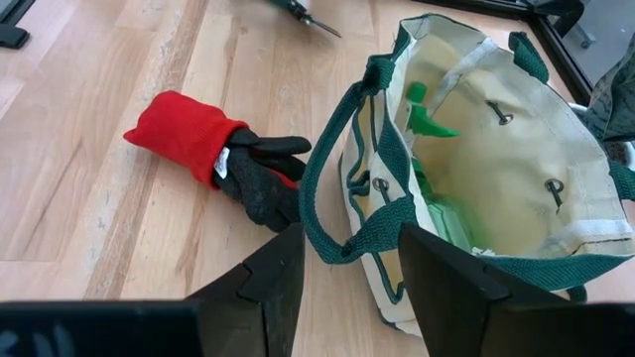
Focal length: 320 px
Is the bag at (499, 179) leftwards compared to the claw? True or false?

false

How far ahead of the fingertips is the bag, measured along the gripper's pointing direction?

approximately 13cm

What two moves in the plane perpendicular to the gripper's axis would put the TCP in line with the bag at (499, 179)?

13cm right / 3cm down

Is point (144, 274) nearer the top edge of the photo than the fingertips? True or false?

false

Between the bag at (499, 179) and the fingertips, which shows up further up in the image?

the bag at (499, 179)

